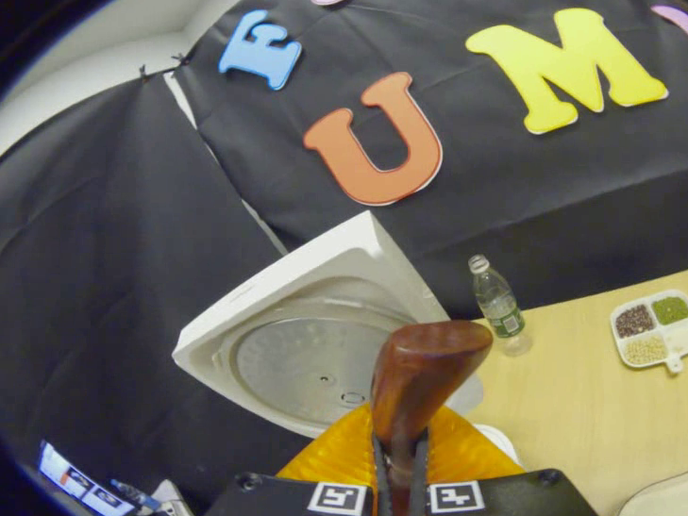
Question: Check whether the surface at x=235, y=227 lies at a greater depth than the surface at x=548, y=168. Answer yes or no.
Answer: yes

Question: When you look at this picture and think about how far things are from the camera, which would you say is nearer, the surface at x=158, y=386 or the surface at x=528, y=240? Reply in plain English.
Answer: The surface at x=528, y=240.

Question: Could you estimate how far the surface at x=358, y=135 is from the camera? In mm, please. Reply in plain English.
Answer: 656mm, roughly.

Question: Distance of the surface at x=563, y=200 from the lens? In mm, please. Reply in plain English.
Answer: Looks like 485mm.

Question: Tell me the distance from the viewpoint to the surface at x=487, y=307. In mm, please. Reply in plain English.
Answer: 454mm or so.

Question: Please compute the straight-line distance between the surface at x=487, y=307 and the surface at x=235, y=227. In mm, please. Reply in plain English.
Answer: About 659mm, straight-line.

